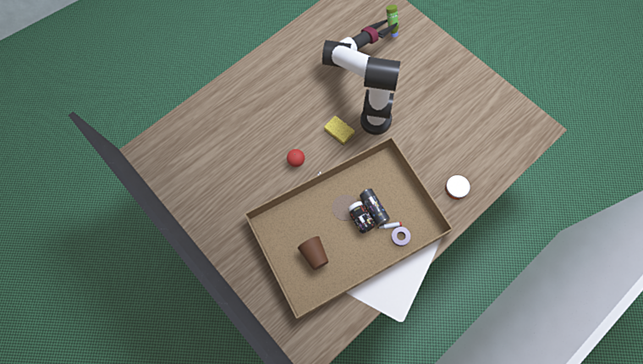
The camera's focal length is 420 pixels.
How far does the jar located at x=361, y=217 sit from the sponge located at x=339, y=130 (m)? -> 0.36 m
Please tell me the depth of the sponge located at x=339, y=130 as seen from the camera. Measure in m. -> 1.62 m
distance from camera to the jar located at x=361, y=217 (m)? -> 1.46 m
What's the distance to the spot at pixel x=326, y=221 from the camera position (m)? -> 1.53 m
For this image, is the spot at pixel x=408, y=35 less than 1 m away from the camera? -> no
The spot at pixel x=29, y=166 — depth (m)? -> 2.42 m
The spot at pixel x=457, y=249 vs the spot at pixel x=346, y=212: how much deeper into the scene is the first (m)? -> 0.58 m
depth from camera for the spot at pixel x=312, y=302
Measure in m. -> 1.44 m
